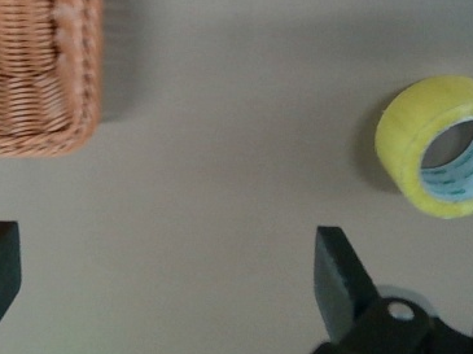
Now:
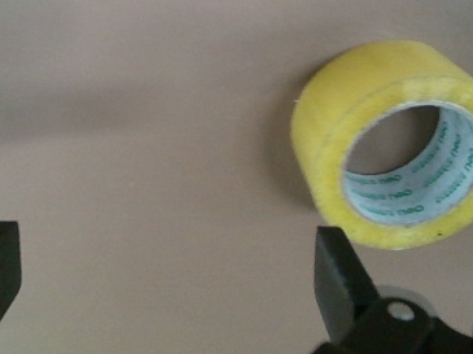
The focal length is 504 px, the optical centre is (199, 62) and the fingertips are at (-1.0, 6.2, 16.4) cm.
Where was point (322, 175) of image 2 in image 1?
[408, 162]
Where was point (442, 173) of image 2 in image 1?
out of view
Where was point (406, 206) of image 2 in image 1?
[453, 189]
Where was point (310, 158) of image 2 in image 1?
[399, 150]
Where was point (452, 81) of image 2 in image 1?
out of view
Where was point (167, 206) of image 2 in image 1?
[284, 184]
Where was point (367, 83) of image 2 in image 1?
[441, 103]
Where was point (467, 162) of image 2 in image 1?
out of view
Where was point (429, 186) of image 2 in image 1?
[468, 177]
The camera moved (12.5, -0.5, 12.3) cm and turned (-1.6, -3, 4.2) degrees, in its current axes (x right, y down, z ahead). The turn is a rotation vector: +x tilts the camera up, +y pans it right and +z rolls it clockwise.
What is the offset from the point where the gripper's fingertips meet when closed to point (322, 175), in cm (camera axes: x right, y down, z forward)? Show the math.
In image 1: (408, 162)
Lens distortion: small
With the camera's turn undone = (408, 162) rotated by (1.6, 3, -4.2) degrees = (445, 133)
Parallax in x = 445 − 322 = 123 px
Pixels from centre = 445 − 199 = 246 px
Depth = (focal length × move right − pixels from centre × move ahead) / parallax = (504 × 12.5 − 246 × 12.3) / 123 = (6300 − 3025.8) / 123 = 3274.2 / 123 = 26.6 cm
Right of the camera = (x − centre x) × depth / focal length = (322 − 199) × 26.6 / 504 = 6.5 cm
Down from the camera = (y − centre y) × depth / focal length = (175 − 62) × 26.6 / 504 = 6.0 cm
From the fingertips = (right, down, depth) − fingertips = (6.5, 6.0, 26.6) − (-1.0, 6.2, 16.4) = (7.5, -0.2, 10.2) cm
Would the fingertips close on that exact spot? no
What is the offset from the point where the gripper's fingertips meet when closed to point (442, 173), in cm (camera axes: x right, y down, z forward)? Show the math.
In image 1: out of view, so can't triangulate
Depth by eye ≈ 29.9 cm
Right of the camera = (x − centre x) × depth / focal length = (442 − 199) × 29.9 / 504 = 14.4 cm
Down from the camera = (y − centre y) × depth / focal length = (173 − 62) × 29.9 / 504 = 6.6 cm
From the fingertips = (right, down, depth) − fingertips = (14.4, 6.6, 29.9) − (-1.0, 6.2, 16.4) = (15.4, 0.4, 13.5) cm
Would the fingertips close on that exact spot? no
